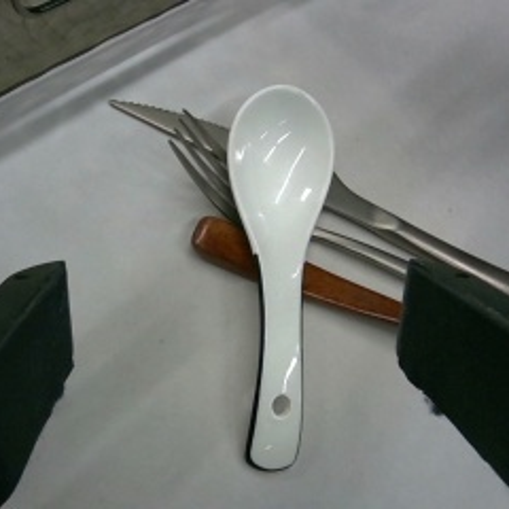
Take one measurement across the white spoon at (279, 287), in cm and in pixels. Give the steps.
True size ≈ 13.4 cm
Endpoints: (279, 85), (279, 467)
Size in pixels = 467 - 85 = 382 px
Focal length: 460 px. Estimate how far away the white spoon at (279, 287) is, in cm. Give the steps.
Distance = focal length × true size / size in pixels = 460 × 13.4 / 382 = 16.1 cm
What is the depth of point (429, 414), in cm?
16.6
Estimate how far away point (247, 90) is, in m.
0.208
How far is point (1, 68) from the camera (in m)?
0.163
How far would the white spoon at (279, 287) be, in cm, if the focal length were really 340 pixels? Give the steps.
Distance = focal length × true size / size in pixels = 340 × 13.4 / 382 = 11.9 cm
